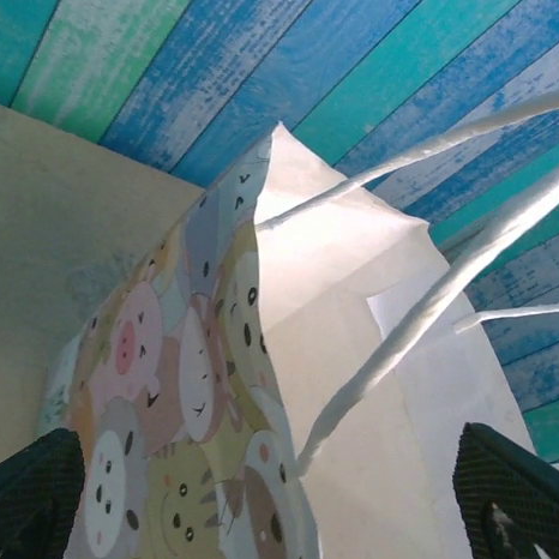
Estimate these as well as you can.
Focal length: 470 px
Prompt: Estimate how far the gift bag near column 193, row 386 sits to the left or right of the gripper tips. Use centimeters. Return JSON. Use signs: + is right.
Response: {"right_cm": -2.6}

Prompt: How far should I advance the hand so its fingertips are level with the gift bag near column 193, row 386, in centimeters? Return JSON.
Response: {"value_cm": 5.7}

